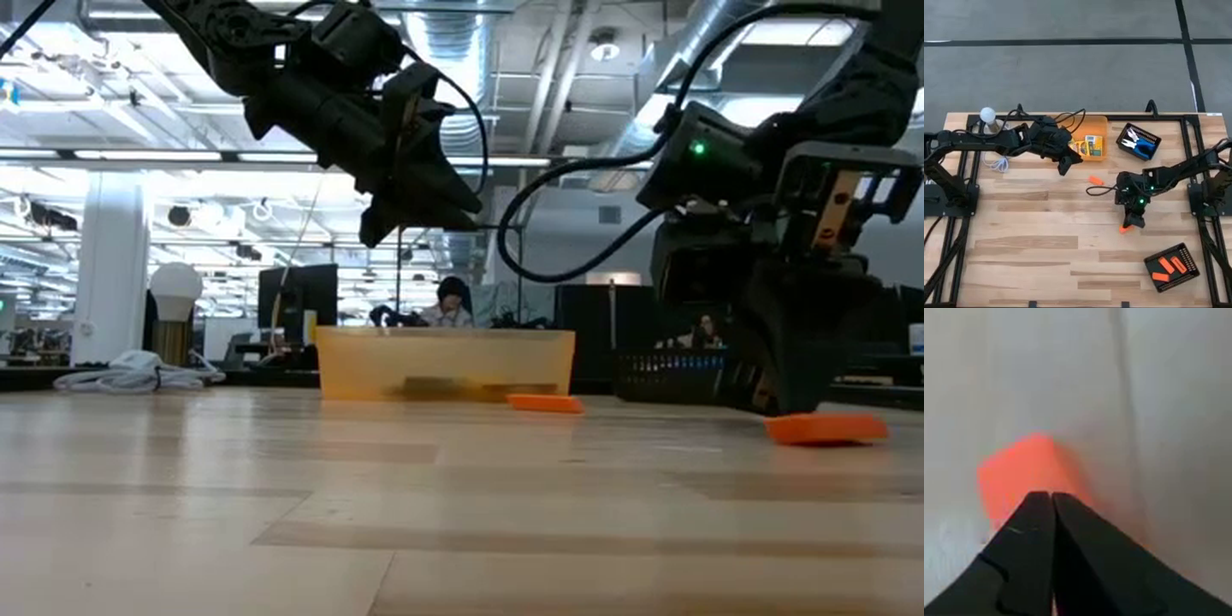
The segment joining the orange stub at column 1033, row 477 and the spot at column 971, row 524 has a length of 0.029 meters.
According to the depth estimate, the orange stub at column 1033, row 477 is 0.128 meters from the camera.
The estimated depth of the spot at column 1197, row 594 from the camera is 0.068 meters.
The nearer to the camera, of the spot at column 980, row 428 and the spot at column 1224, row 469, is the spot at column 1224, row 469.
